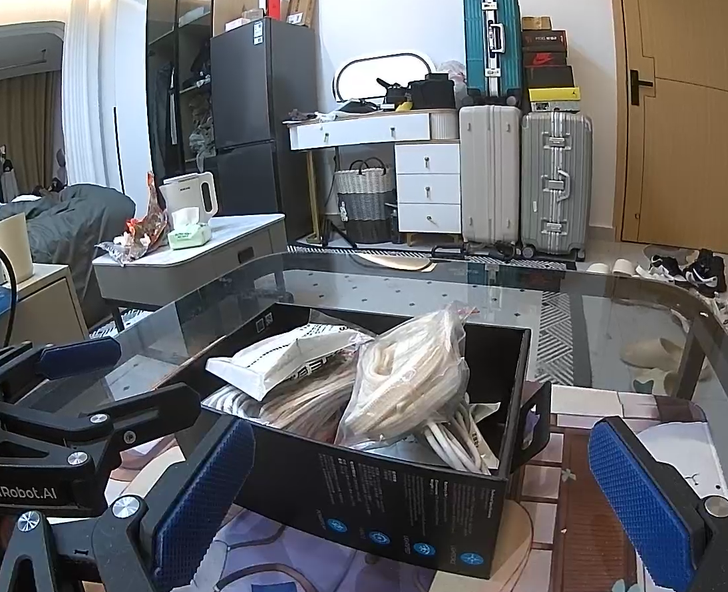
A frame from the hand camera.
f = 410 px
The depth of pixel [174, 141] is 2.6 metres.
Out of pixel [107, 114] and pixel [365, 178], closest to the camera is pixel [365, 178].
The segment joining pixel [346, 130] and pixel [542, 274] has a length of 1.8 metres.
Pixel [346, 130] is farther from the camera than pixel [542, 274] by 1.6 metres.
Measured from the camera, pixel [377, 12] is 2.1 metres away.
Pixel [231, 35] sits 2.1 metres from the camera.
The direct distance between pixel [231, 35] and pixel [174, 141] works out to 0.9 metres.
